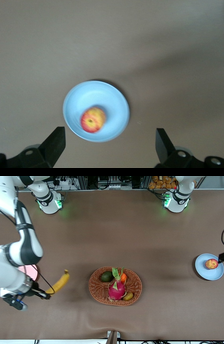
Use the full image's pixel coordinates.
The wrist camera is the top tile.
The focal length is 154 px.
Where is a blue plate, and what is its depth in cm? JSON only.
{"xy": [113, 99], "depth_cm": 47.7}
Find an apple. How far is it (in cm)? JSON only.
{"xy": [92, 120], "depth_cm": 43.5}
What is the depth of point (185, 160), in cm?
9.8
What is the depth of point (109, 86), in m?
0.455
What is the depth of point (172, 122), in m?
0.495
